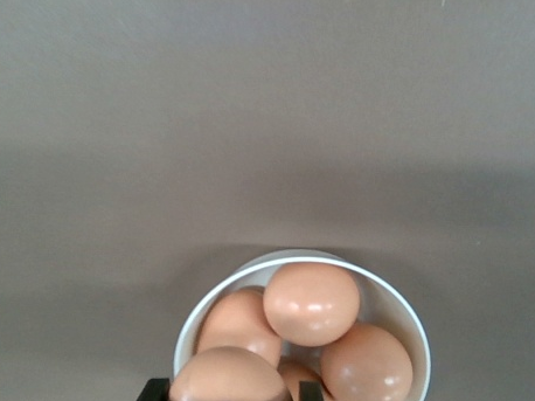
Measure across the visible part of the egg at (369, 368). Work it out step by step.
Actual span ≈ 4.1 cm
Edge pixels: (334, 396), (401, 345)
Span in the image = sqrt((401 - 334)^2 + (396 - 345)^2) = 84 px
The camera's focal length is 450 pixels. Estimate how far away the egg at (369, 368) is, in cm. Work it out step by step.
Distance = focal length * actual span / span in the image = 450 * 4.1 / 84 = 22.0 cm
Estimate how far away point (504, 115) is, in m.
0.219
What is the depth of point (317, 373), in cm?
24.5
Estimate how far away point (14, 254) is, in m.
0.244
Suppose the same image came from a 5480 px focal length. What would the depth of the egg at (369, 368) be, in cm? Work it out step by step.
Distance = focal length * actual span / span in the image = 5480 * 4.1 / 84 = 267.5 cm
